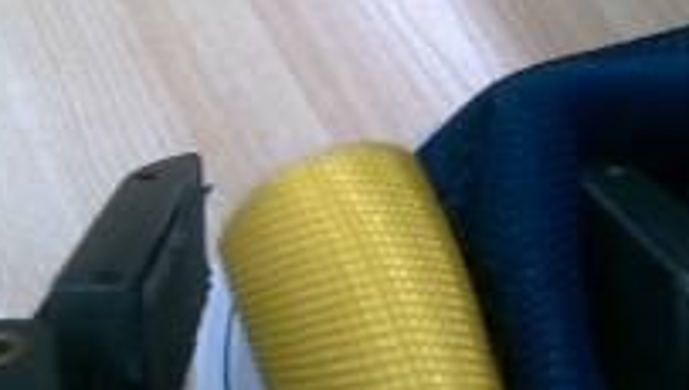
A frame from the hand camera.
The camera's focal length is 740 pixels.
Point 11,239 and point 110,361: which one is nearer to the camera? Answer in JSON. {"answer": "point 110,361"}
What distance is point 466,79 from the camera at in mm? A rough figure will do. Answer in JSON. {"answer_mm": 177}
Distance of point 130,32 from the lens in mm? A rough figure will do. Answer in JSON. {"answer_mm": 173}
From where this photo was taken, how far away is point 229,66 in mm? A rough figure will do. Answer in JSON. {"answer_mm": 173}
Can you tell how far point 218,28 is from the camera in mm? A rough figure will do. Answer in JSON. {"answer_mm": 175}
If you measured straight from point 100,52 to point 110,361 with a ruler, what would you get in mm? A rough figure will do. Answer in JSON. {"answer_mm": 118}
